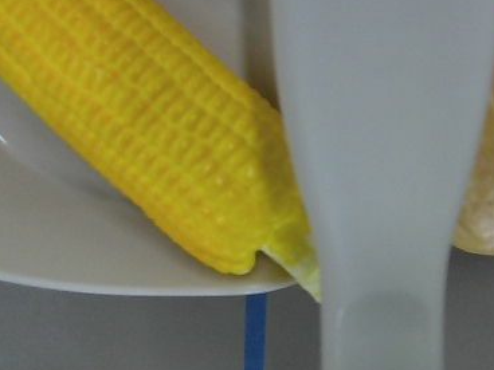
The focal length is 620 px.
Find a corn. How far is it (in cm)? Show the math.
Pixel: (118, 78)
Opposite edges: (60, 136), (170, 18)
Apparent span = √((170 - 60)² + (136 - 18)²) = 161 px
Physical span ≈ 5.1 cm
Depth = focal length × physical span / apparent span = 620 × 5.1 / 161 = 19.6 cm
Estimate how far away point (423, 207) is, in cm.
12.2
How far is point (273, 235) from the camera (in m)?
0.186
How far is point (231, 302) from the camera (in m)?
0.292
